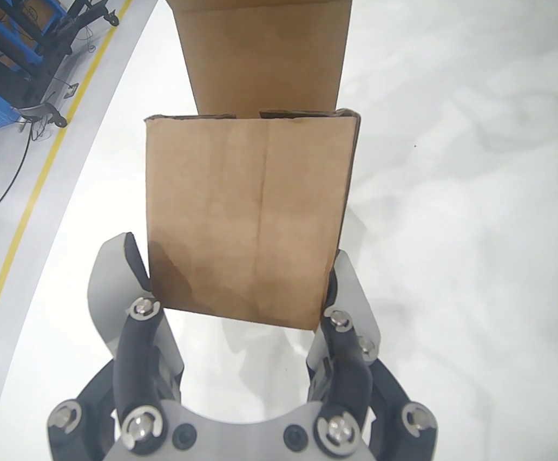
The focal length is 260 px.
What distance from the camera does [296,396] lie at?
0.545 ft

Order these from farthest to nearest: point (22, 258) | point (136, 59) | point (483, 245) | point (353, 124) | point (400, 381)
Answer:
1. point (22, 258)
2. point (136, 59)
3. point (483, 245)
4. point (400, 381)
5. point (353, 124)

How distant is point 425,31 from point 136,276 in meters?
0.329

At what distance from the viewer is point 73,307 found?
234mm

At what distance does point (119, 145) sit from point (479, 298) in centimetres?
38.8

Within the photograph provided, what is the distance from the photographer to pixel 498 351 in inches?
6.15

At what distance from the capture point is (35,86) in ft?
5.221

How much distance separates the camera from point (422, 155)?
217 mm

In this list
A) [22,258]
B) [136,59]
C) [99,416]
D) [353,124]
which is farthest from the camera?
[22,258]

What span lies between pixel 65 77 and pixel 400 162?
2708 mm

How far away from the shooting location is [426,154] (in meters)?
0.216

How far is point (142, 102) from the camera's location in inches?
13.15

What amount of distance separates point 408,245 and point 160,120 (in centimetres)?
17.3

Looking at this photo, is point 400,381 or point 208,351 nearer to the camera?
point 400,381

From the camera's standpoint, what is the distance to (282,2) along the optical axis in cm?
9.6

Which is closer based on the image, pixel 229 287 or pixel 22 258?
pixel 229 287

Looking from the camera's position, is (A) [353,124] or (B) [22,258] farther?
(B) [22,258]

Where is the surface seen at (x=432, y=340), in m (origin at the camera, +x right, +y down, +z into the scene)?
(0.096, 0.068, 0.166)

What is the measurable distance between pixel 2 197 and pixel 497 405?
2.500 m

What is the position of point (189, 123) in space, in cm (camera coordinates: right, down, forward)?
(-3.5, -4.2, 10.1)

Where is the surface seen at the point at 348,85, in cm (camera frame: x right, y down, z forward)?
(6.4, -13.4, 26.0)

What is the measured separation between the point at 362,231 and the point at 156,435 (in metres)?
0.183

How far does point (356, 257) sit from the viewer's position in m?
0.196
